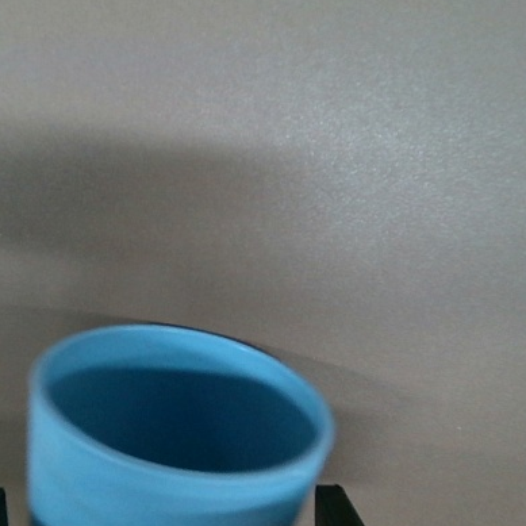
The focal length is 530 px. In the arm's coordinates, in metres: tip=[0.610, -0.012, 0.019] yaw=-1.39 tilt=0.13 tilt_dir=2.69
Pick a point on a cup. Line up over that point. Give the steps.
Cup: pixel (180, 445)
Going straight down, the gripper lands at: (162, 495)
Gap right in the picture ≈ 0.004 m
Gap up in the picture ≈ 0.010 m
Picture right, in the arm's axes = (cos(yaw), sin(yaw)) = (cos(-1.39), sin(-1.39)) = (0.180, -0.984)
Picture up, in the arm's axes = (-sin(yaw), cos(yaw)) = (0.984, 0.180)
Move = gap right * picture right + gap up * picture up = 0.004 * (0.180, -0.984) + 0.010 * (0.984, 0.180) = (0.011, -0.002) m
Goal = tip + move = (0.610, -0.012) + (0.011, -0.002) = (0.621, -0.014) m
Distance to move = sqrt(0.011^2 + (-0.002)^2) = 0.011 m
Lined up already (within 0.02 m)? 0.011 < 0.02, so yes
